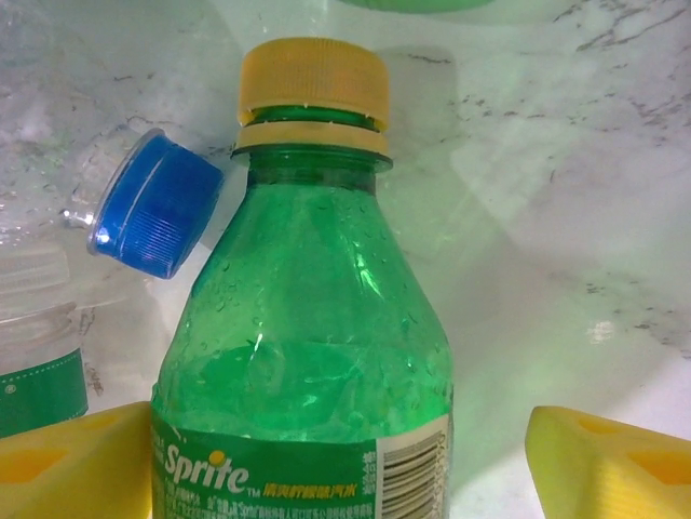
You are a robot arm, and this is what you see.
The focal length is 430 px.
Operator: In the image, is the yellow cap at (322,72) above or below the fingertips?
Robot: above
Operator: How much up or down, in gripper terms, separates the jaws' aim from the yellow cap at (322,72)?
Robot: up by 0.071 m
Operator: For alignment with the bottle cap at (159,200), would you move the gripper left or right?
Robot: left
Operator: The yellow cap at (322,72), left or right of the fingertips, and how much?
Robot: left by 0.005 m
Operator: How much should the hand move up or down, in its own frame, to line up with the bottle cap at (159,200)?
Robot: up by 0.046 m
